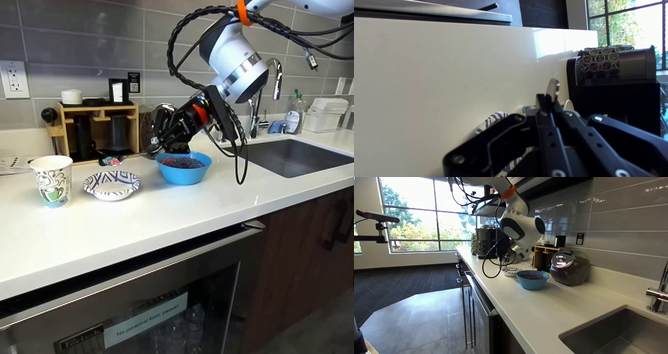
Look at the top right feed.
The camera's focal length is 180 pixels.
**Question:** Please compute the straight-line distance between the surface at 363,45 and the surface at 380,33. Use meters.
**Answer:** 0.021 metres

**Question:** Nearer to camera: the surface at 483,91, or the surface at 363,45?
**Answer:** the surface at 363,45

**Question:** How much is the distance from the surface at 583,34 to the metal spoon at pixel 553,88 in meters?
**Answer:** 1.177 metres

